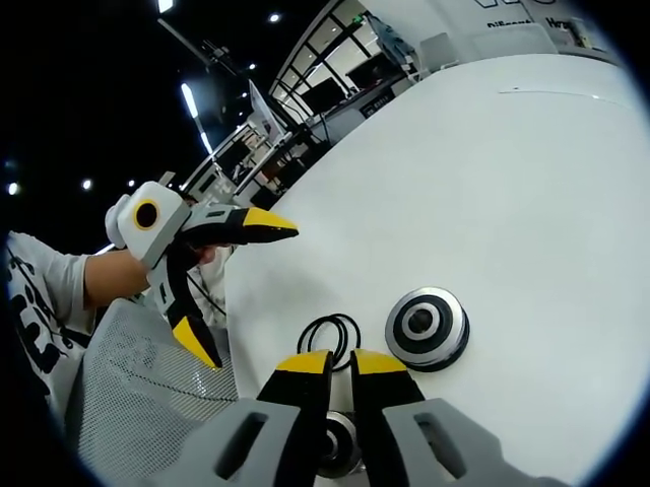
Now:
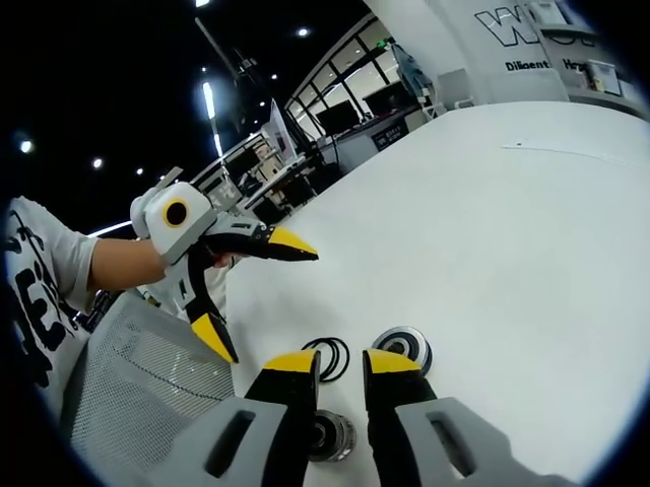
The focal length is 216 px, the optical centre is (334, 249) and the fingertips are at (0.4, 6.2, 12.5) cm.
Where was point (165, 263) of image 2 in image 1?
[146, 268]
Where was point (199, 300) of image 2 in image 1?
[179, 303]
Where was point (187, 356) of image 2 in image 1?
[188, 359]
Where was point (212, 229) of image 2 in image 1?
[188, 224]
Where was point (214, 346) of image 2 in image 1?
[195, 351]
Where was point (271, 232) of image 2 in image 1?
[245, 214]
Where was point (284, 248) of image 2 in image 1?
[260, 228]
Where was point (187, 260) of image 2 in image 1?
[166, 261]
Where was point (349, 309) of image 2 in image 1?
[347, 283]
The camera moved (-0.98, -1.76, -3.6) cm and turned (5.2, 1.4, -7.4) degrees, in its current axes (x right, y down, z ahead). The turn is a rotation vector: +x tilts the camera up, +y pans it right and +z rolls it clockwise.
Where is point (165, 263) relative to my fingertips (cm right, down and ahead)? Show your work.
In image 1: (146, 268)
Lens distortion: too large to triangulate
Depth ≈ 17.9 cm
Right of the camera ≈ -18.2 cm
Down from the camera ≈ 1.5 cm
Offset = (right, down, depth) − fingertips = (-18.2, 1.5, 17.9) − (0.4, 6.2, 12.5) = (-18.6, -4.7, 5.4) cm
Would the fingertips close on that exact spot? no
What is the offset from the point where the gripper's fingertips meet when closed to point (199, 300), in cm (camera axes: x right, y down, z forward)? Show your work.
In image 1: (179, 303)
Lens distortion: too large to triangulate
Depth ≈ 15.5 cm
Right of the camera ≈ -11.5 cm
Down from the camera ≈ 4.4 cm
Offset = (right, down, depth) − fingertips = (-11.5, 4.4, 15.5) − (0.4, 6.2, 12.5) = (-11.9, -1.8, 3.0) cm
Would the fingertips close on that exact spot? no
